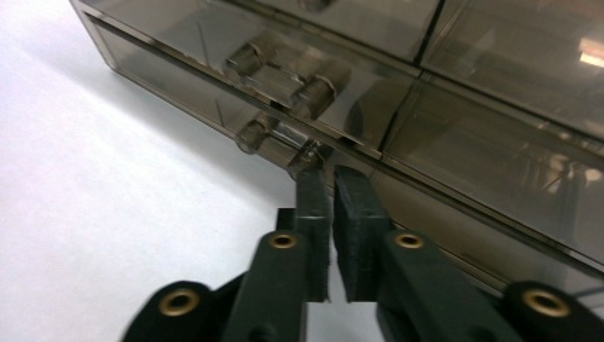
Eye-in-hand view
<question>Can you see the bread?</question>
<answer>no</answer>
<question>Point to any box wall, then give the depth in cm. If something is missing from the image, reply "not visible".</question>
<answer>x=462, y=143, 7.9 centimetres</answer>
